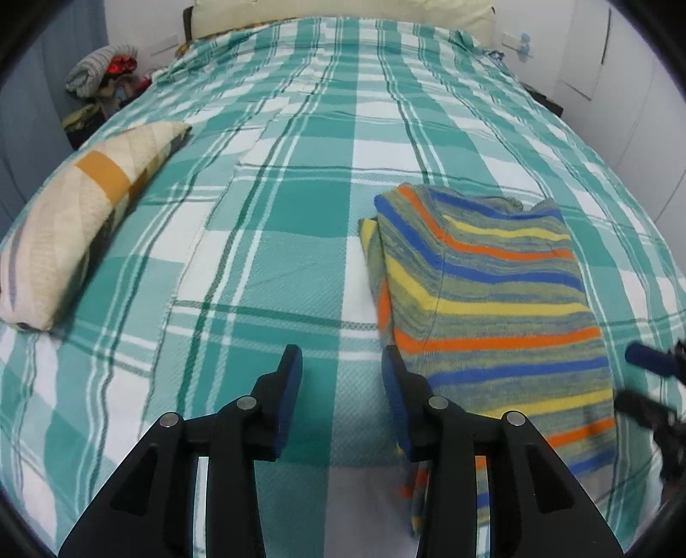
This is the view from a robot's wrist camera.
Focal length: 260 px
Could you check if the surface at (173, 212) is closer to the camera than 13 cm? No.
What is the distance between the camera and the surface at (436, 356)? Reply in plain English. Roughly 14.6 cm from the viewpoint.
How far back from the lens is the folded striped knit at (484, 296)? Reply in plain English. 17.1 cm from the camera.
